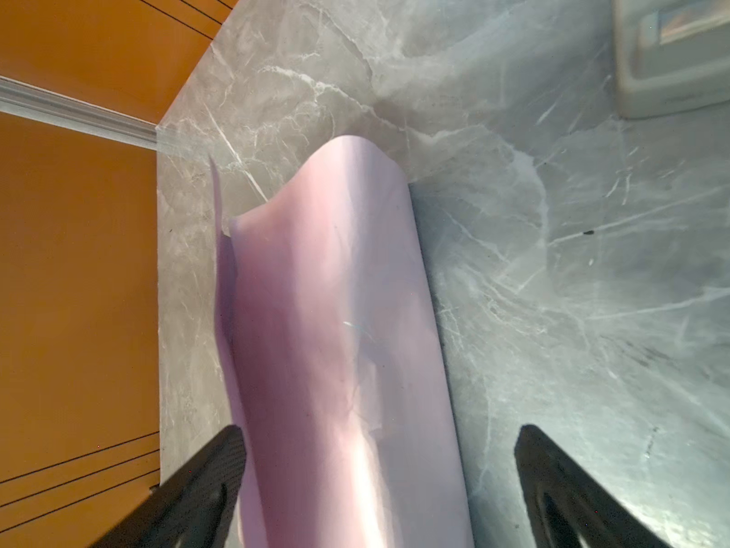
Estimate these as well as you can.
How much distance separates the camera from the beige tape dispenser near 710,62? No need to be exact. About 0.10 m.
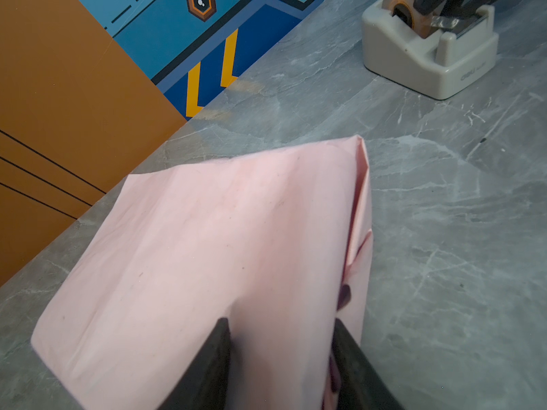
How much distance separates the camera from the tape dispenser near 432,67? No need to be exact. About 0.18 m.
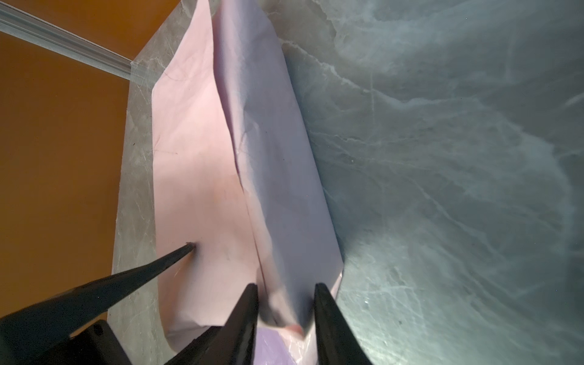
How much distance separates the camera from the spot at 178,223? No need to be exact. About 0.15 m.
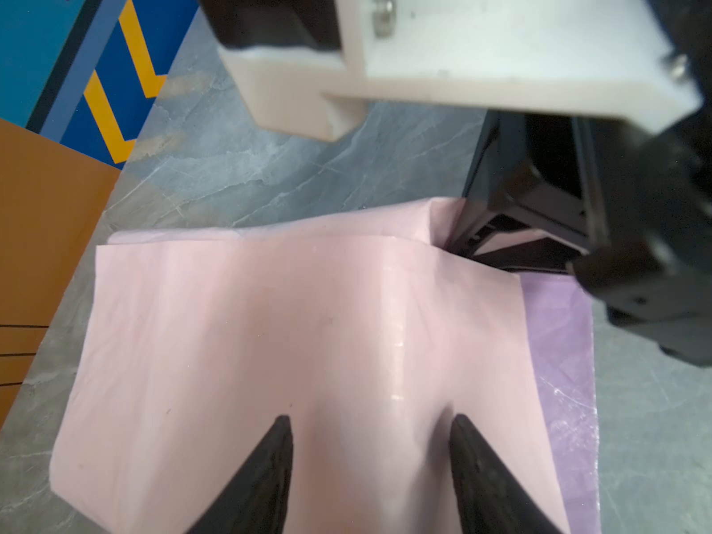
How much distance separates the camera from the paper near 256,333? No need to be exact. About 0.13 m.
